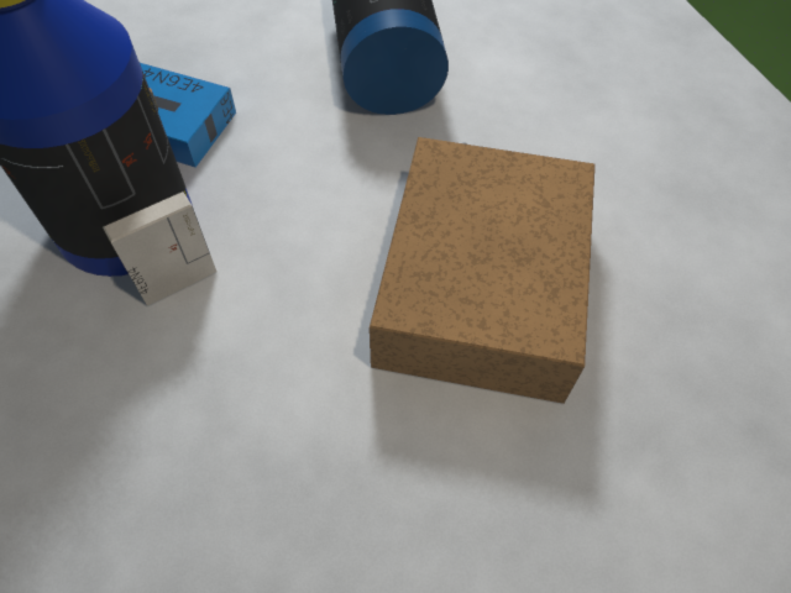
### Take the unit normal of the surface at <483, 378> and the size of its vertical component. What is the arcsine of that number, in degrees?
0

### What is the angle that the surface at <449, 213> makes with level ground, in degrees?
0

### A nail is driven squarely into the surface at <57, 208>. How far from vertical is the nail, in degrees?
90

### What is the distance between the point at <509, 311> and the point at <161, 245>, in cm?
15.5

